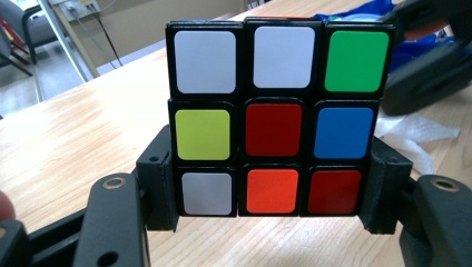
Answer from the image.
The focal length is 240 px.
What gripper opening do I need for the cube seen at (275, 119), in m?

About 0.017 m.

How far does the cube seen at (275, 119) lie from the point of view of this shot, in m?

0.074 m or so.

